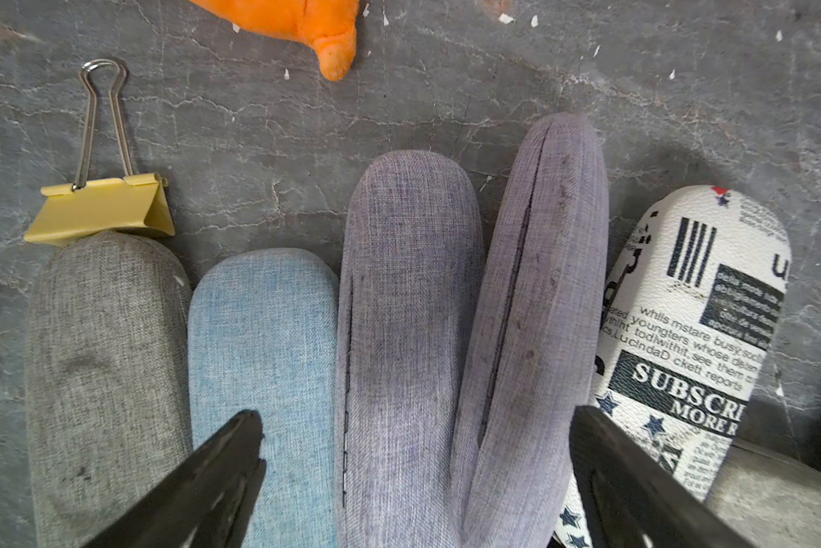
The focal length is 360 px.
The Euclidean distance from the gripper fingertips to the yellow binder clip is 167 millimetres.
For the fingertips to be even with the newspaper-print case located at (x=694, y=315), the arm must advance 50 millimetres.
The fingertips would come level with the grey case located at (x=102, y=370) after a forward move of 40 millimetres.
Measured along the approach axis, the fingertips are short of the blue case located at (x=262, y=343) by 42 millimetres.
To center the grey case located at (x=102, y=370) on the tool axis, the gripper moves 124 millimetres to the left and 20 millimetres down.
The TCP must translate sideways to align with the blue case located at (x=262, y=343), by 60 millimetres to the left.
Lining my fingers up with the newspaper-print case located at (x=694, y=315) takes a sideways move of 109 millimetres to the right.
